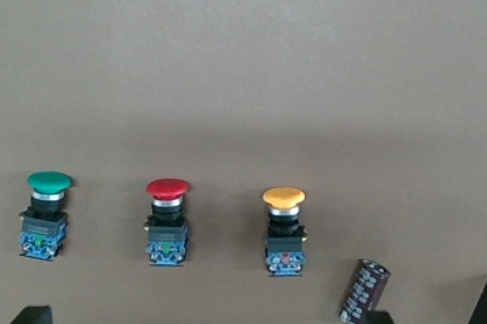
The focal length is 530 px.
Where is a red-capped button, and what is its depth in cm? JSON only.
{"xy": [163, 189], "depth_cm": 48.8}
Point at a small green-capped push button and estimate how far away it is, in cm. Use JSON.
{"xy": [48, 183], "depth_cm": 48.5}
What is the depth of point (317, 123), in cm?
50.2
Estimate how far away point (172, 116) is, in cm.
50.1
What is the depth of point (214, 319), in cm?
53.3
